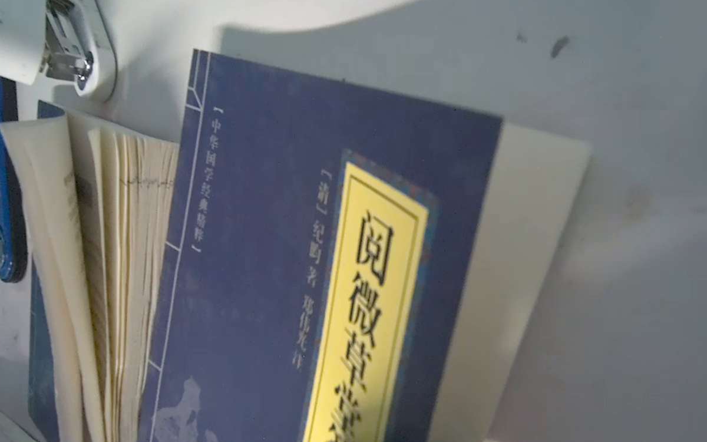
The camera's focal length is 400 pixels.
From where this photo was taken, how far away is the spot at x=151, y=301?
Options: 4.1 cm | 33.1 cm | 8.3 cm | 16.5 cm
16.5 cm
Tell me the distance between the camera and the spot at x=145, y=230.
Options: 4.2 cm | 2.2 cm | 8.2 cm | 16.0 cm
16.0 cm
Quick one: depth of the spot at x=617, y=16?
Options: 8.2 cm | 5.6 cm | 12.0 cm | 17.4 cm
8.2 cm
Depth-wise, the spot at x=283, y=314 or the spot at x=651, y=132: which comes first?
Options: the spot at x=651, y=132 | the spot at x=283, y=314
the spot at x=651, y=132
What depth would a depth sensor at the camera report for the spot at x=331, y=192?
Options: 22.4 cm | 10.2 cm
10.2 cm
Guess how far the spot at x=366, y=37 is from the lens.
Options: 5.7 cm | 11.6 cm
11.6 cm
